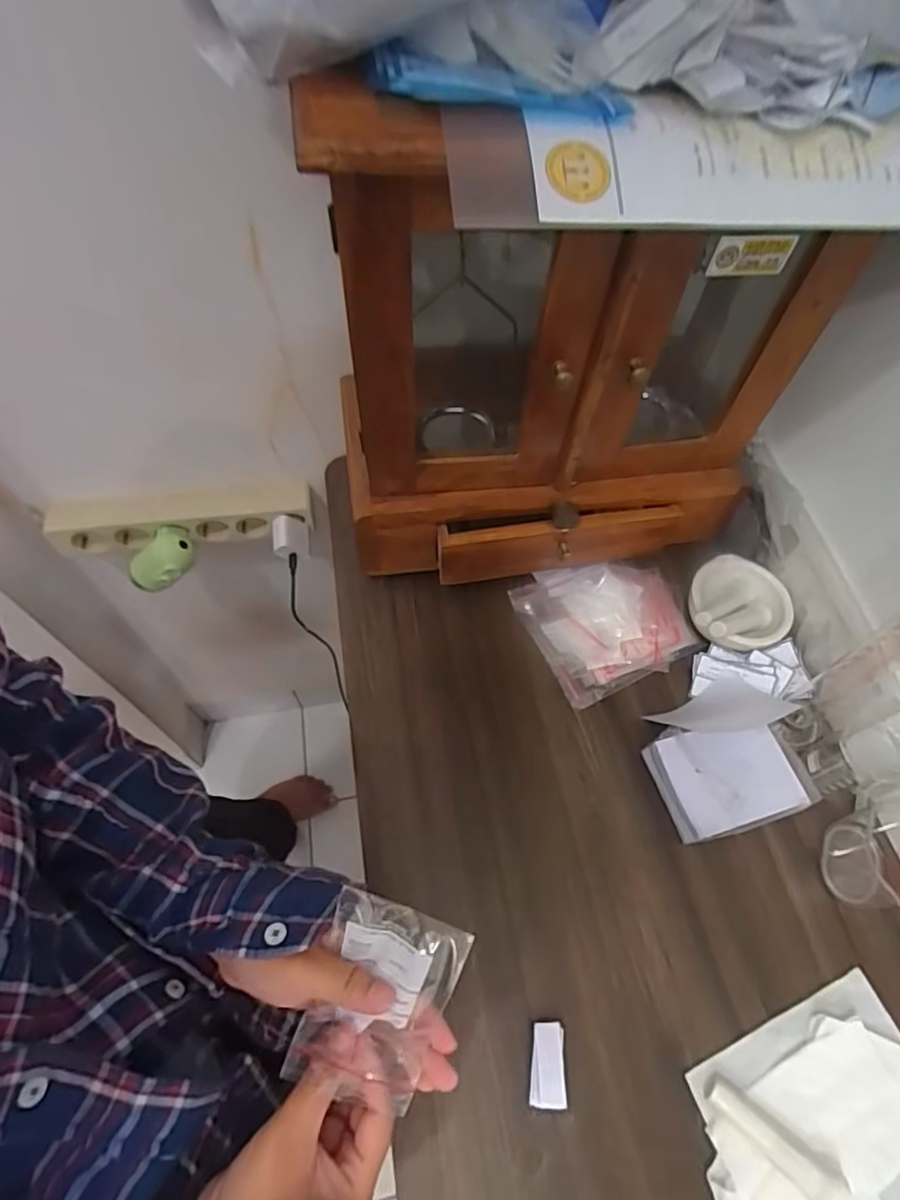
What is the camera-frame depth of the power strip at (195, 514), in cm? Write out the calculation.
Edges: (42, 530), (313, 506)
True span across the view ~ 32.8 cm
Apparent span = sqrt((313 - 42)**2 + (530 - 506)**2) = 272 px
Focal length ~ 600 px
Distance from the camera = focal length * true span / apparent span = 600 * 32.8 / 272 = 72.4 cm
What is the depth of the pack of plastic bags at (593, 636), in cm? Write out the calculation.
Edges: (541, 652), (669, 584)
True span across the view ~ 14.6 cm
Apparent span = sqrt((669 - 541)**2 + (652 - 584)**2) = 145 px
Distance from the camera = focal length * true span / apparent span = 600 * 14.6 / 145 = 60.4 cm
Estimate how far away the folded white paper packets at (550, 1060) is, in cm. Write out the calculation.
Edges: (548, 1020), (548, 1111)
True span across the view ~ 6.4 cm
Apparent span = 1111 - 1020 = 91 px
Distance from the camera = focal length * true span / apparent span = 600 * 6.4 / 91 = 42.2 cm
